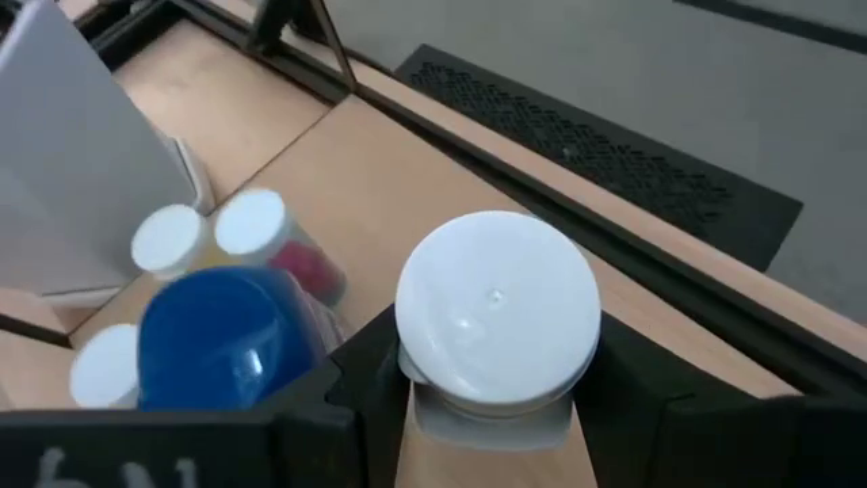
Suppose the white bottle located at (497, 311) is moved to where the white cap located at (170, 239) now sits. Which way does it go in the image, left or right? left
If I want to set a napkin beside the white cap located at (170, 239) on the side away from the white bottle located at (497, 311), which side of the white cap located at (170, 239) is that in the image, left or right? left
